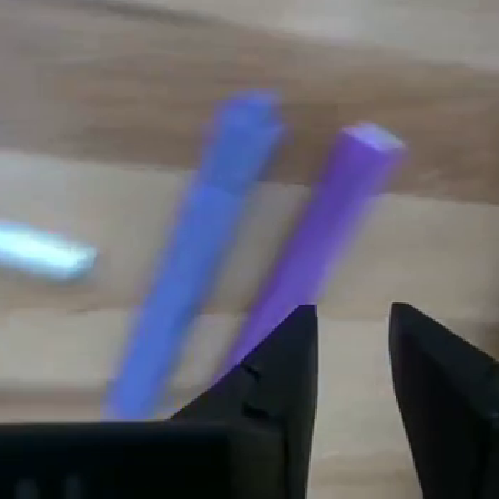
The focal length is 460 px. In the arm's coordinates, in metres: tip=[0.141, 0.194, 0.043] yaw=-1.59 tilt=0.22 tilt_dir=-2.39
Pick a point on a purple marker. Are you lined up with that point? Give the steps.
Purple marker: at (367, 156)
Spot straight below the gripper: (322, 219)
Gap right in the picture: about 0.016 m
Gap up in the picture: about 0.020 m
Picture right, in the arm's axes = (cos(yaw), sin(yaw)) = (cos(-1.59), sin(-1.59)) = (-0.019, -1.000)
Picture up, in the arm's axes = (-sin(yaw), cos(yaw)) = (1.000, -0.019)
Move = gap right * picture right + gap up * picture up = 0.016 * (-0.019, -1.000) + 0.020 * (1.000, -0.019) = (0.020, -0.016) m
Goal = tip + move = (0.141, 0.194) + (0.020, -0.016) = (0.161, 0.178) m
Length of the move = sqrt(0.020^2 + (-0.016)^2) = 0.026 m
Lined up (within 0.02 m)? 0.026 >= 0.02, so no
